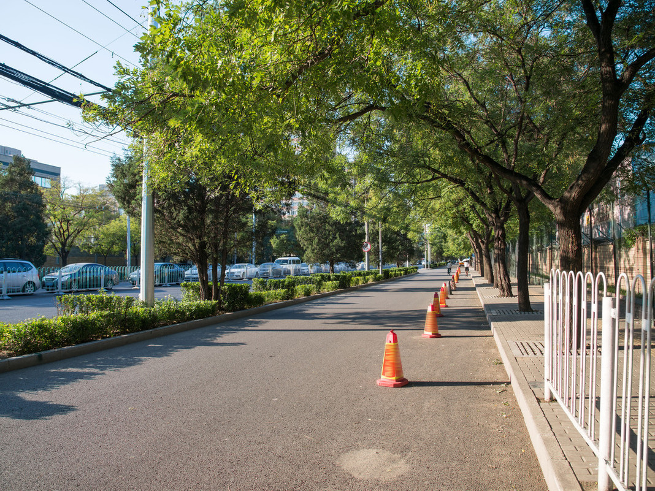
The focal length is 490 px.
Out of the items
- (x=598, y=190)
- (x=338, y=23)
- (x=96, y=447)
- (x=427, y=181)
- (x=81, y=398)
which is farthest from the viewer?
(x=427, y=181)

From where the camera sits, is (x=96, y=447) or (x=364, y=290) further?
(x=364, y=290)

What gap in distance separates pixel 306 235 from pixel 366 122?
946 inches

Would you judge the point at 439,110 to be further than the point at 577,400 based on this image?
Yes

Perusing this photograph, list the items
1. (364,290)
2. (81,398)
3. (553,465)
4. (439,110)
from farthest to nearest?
(364,290)
(439,110)
(81,398)
(553,465)

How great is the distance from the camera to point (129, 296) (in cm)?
1095

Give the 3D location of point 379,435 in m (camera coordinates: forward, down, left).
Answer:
(4.70, 1.84, -0.51)

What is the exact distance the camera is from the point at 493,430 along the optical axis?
4.89 m

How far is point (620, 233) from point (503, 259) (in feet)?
14.5

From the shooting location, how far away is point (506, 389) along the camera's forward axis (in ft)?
21.1

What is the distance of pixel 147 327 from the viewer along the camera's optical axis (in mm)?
10735

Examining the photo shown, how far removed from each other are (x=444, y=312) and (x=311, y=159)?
8.02m

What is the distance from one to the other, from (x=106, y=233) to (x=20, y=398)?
178ft

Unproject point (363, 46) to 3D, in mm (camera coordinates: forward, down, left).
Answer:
(8293, -3399, -621)

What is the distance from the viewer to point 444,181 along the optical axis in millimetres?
18551

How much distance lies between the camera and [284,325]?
1272 centimetres

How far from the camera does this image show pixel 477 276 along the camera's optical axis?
4623 centimetres

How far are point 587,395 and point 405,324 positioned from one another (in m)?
7.62

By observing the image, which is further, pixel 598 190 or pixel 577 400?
pixel 598 190

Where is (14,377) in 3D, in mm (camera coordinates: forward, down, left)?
(6867, 1894, 4478)

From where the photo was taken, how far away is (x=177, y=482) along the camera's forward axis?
12.0 ft

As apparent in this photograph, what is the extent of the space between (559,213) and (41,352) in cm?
916

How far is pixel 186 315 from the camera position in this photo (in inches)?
479
